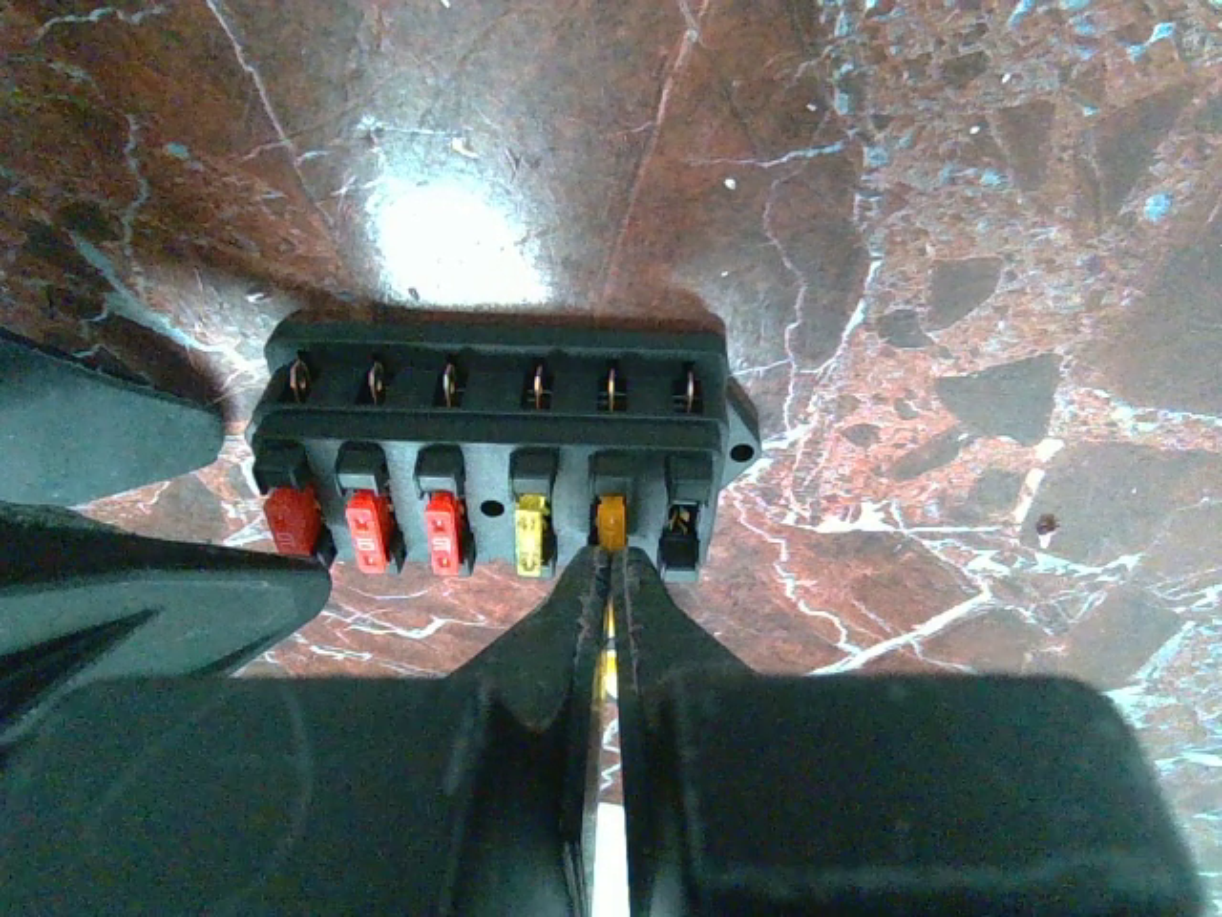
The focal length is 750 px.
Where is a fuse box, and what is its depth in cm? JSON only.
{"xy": [451, 444], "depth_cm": 13.8}
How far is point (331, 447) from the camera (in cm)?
13.8
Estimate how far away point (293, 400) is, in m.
0.14
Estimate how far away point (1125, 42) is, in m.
0.12
